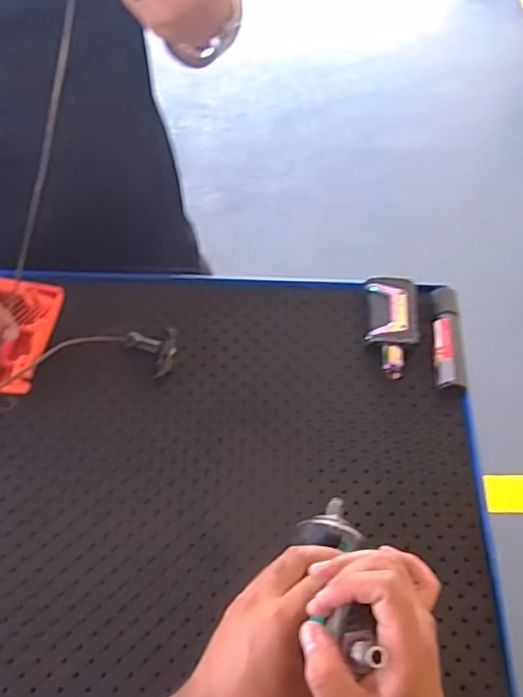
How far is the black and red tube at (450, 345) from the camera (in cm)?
67.8
